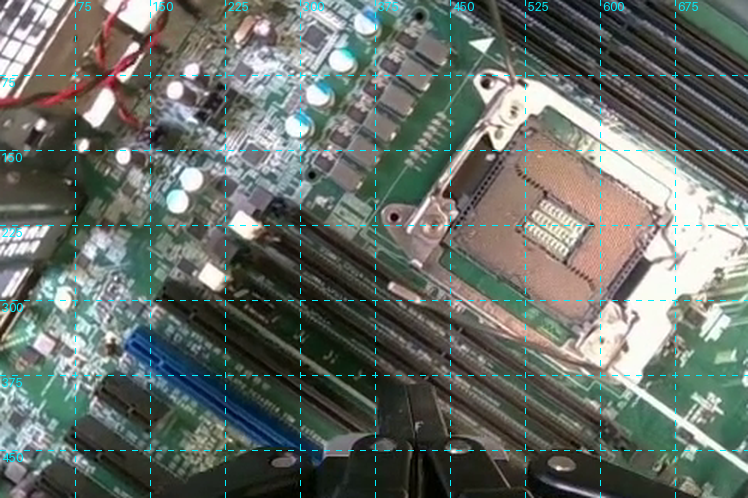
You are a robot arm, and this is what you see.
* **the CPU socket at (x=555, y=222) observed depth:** 8 inches.
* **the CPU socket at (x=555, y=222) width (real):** 3 inches.
